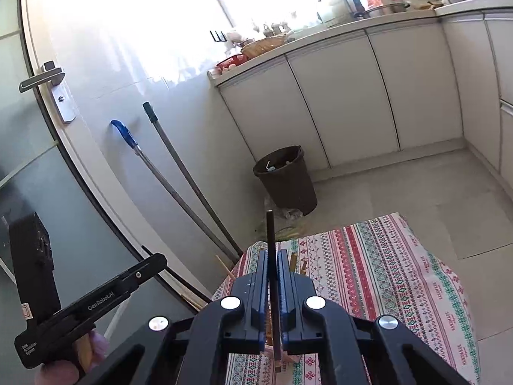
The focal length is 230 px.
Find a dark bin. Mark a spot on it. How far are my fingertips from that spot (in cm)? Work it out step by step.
Where the fingertips would meet: pixel (275, 265), depth ≈ 12.9 cm
Dark bin: pixel (288, 184), depth ≈ 104.2 cm
Forward = object depth - fingertip depth = 104.2 - 12.9 = 91.3 cm
Right of the fingertips ≈ 6.8 cm
Down from the fingertips ≈ -11.2 cm
Distance = √(forward² + right² + down²) = √(91.3² + 6.8² + (-11.2)²) = 92.2 cm
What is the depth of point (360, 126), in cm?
106.2
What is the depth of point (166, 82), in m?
0.783
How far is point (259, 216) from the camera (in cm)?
123.7
